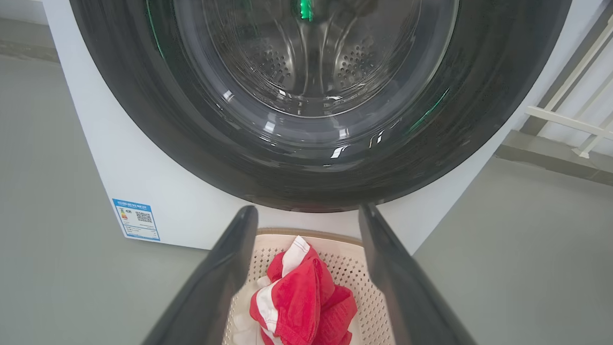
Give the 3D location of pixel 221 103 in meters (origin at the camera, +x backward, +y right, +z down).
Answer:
(-0.360, -0.115, -0.094)

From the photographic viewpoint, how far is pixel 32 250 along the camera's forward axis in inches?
17.88

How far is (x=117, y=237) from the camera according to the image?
522 millimetres

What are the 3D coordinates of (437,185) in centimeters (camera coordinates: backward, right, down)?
(-40.2, 20.4, 2.0)

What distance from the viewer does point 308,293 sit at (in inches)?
16.05

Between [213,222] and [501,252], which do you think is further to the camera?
[501,252]

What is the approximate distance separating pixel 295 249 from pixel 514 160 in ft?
4.809

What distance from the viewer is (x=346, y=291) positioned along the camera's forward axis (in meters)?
0.493

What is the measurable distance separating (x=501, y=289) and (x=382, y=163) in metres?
0.642

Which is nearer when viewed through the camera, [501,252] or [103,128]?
[103,128]

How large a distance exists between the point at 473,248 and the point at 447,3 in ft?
2.475

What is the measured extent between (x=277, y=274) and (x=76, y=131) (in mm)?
695

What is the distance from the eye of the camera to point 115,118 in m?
0.366

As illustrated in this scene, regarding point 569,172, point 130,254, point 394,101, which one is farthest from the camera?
point 569,172

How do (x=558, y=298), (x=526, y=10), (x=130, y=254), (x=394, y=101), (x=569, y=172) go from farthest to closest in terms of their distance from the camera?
(x=569, y=172), (x=558, y=298), (x=130, y=254), (x=394, y=101), (x=526, y=10)

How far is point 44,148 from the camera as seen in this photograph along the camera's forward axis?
633 mm

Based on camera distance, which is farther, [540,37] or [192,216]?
[192,216]

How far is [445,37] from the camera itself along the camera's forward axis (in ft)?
1.005

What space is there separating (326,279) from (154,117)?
1.176 feet

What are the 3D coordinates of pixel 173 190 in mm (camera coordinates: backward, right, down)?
(-445, -228, 31)

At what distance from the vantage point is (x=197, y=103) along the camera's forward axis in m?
0.345

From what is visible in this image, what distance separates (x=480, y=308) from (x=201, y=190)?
28.33 inches

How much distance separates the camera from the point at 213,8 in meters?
0.310
